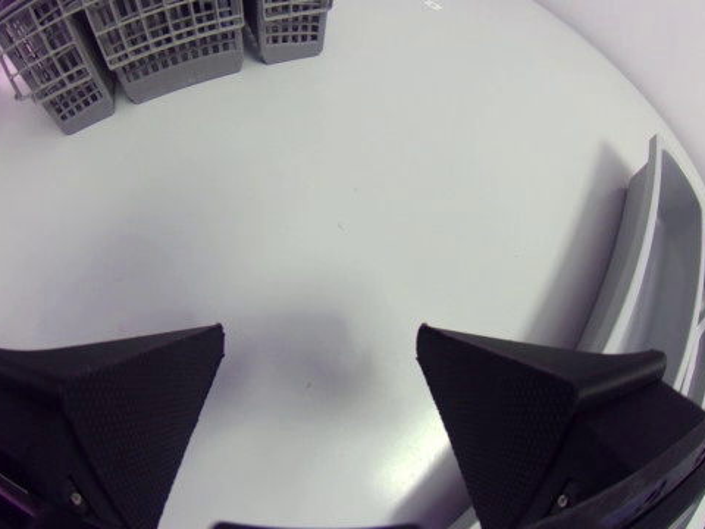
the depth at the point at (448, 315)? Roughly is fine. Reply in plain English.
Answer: About 167 mm from the camera.
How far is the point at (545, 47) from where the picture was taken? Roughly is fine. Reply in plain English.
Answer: About 290 mm.
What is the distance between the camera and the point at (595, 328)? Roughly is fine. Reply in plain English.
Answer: The camera is 152 mm from the point at (595, 328).
